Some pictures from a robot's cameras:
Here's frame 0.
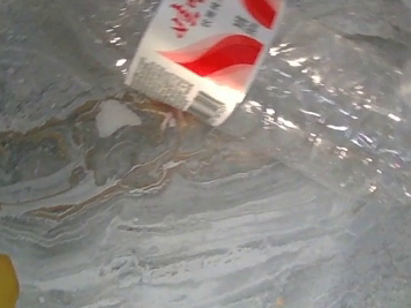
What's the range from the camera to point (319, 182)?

~25.5 centimetres

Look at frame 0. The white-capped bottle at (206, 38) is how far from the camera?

~18.1 centimetres

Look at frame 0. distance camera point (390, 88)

~24.9 centimetres

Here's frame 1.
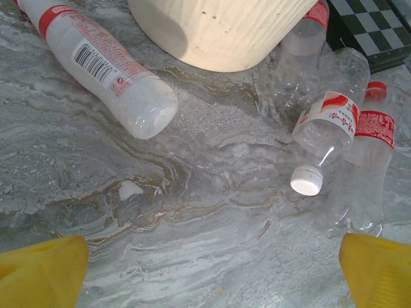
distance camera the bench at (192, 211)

~25.3 centimetres

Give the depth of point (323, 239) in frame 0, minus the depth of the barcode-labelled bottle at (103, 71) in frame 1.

4.0 centimetres

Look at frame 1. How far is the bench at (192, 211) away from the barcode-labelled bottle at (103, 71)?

~15.4 centimetres

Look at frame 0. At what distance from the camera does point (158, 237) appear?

~23.0 centimetres

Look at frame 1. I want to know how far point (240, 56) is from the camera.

~30.1 centimetres

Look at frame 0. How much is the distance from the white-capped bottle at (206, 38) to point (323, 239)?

~13.4 centimetres

